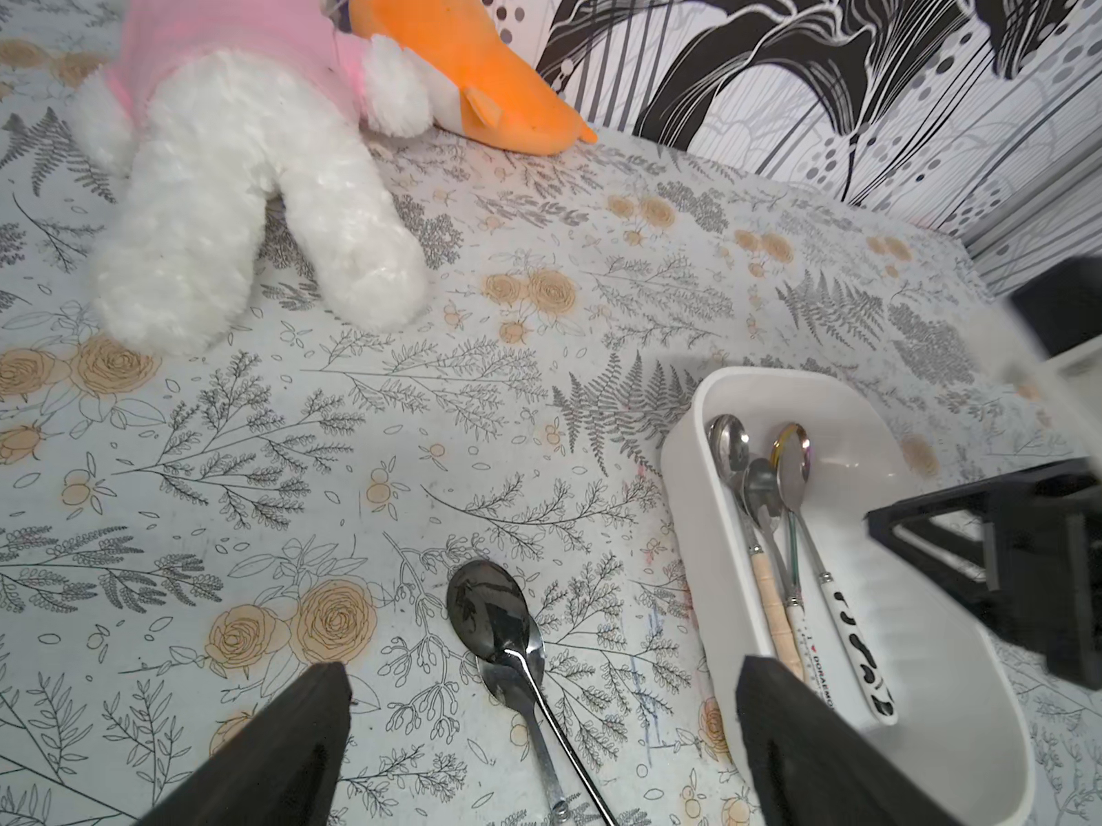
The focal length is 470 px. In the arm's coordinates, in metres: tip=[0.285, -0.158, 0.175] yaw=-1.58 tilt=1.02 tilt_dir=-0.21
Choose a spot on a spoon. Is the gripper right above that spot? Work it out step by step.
Spoon: pixel (494, 623)
Where the gripper would land: (434, 693)
Error right in the image ~ 0.027 m
Error up in the image ~ 0.029 m
Image right, in the arm's axes = (cos(yaw), sin(yaw)) = (cos(-1.58), sin(-1.58)) = (-0.009, -1.000)
Image up, in the arm's axes = (-sin(yaw), cos(yaw)) = (1.000, -0.009)
Move = error right * image right + error up * image up = 0.027 * (-0.009, -1.000) + 0.029 * (1.000, -0.009) = (0.029, -0.027) m
New position = tip + move = (0.285, -0.158) + (0.029, -0.027) = (0.314, -0.185) m
Length of the move = sqrt(0.029**2 + (-0.027)**2) = 0.040 m
Lined up (within 0.02 m)? 0.040 >= 0.02, so no
